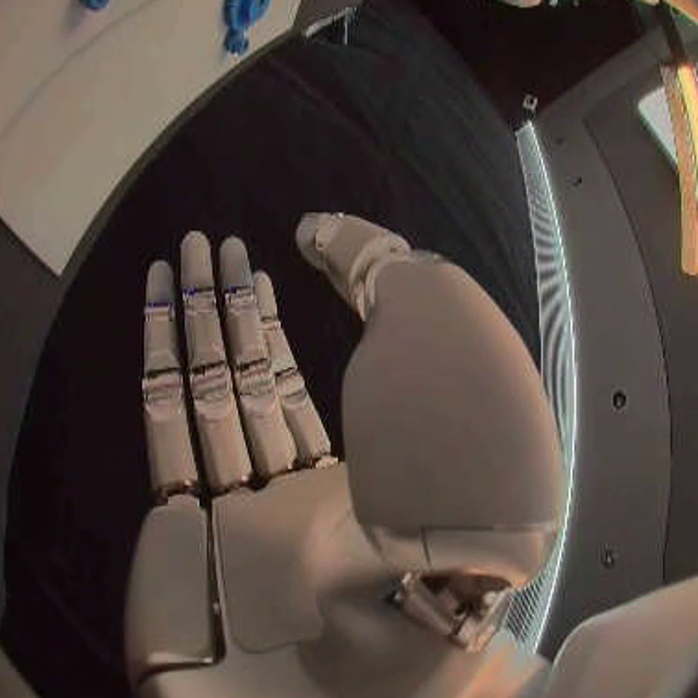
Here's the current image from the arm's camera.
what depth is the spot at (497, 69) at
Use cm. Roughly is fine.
~146 cm.
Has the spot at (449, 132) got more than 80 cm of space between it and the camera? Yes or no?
Yes.
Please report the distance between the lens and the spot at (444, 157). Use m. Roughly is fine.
~0.98 m.
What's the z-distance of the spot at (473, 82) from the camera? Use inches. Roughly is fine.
~59 in.
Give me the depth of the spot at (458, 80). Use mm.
~1306 mm.
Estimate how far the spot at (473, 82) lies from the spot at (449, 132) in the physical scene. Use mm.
~1178 mm.
